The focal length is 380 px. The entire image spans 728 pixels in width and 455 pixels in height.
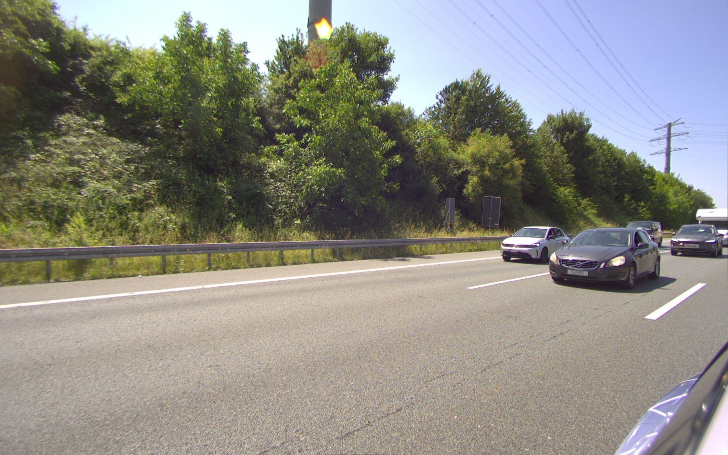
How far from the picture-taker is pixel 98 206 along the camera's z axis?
1304cm

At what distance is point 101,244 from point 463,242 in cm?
1758

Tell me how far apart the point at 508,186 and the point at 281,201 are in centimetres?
1862

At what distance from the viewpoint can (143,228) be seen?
43.8 ft

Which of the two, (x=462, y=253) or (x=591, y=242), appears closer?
(x=591, y=242)

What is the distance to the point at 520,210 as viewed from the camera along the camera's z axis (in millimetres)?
32598

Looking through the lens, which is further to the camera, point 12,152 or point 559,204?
point 559,204

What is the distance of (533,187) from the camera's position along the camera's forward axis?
37730 millimetres

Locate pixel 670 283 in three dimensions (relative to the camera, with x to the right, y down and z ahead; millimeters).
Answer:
(8088, 1498, 9779)

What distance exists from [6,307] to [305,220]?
12.8 metres

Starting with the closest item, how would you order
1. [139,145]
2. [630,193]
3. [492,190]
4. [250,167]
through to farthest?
[139,145]
[250,167]
[492,190]
[630,193]

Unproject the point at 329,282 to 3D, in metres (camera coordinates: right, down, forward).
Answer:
(-0.73, 1.40, 9.30)

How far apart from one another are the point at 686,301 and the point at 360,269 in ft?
25.8

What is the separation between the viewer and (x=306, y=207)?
2001cm

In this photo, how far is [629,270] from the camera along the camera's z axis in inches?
342

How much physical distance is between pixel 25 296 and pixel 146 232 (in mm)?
6231

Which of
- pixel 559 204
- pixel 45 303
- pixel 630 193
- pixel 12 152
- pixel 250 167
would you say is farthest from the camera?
pixel 630 193

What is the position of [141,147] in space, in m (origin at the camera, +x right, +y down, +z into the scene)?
(-9.74, -3.27, 16.84)

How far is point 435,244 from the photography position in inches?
813

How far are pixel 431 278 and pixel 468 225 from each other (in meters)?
19.6

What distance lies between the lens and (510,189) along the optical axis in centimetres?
2935

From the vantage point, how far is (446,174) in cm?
3035

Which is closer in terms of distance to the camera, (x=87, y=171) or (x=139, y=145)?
(x=87, y=171)
